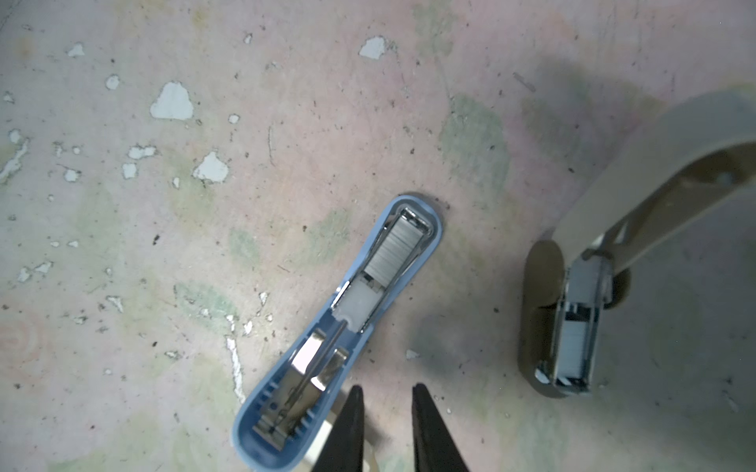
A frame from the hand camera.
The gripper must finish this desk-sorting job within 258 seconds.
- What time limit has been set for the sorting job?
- 258 seconds
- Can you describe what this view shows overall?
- A blue stapler and a beige stapler lie open on a worn, pinkish surface with pale chips and greenish patches. Dark gripper tips poke in from the bottom edge.
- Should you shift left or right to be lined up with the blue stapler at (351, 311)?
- left
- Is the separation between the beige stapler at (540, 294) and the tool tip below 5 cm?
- nope
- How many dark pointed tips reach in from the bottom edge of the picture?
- There are two dark tips.
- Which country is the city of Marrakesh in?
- Morocco
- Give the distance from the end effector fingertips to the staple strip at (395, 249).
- about 5.9 cm
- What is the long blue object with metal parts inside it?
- An open blue stapler
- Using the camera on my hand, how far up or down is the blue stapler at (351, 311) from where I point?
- up: 0.6 cm
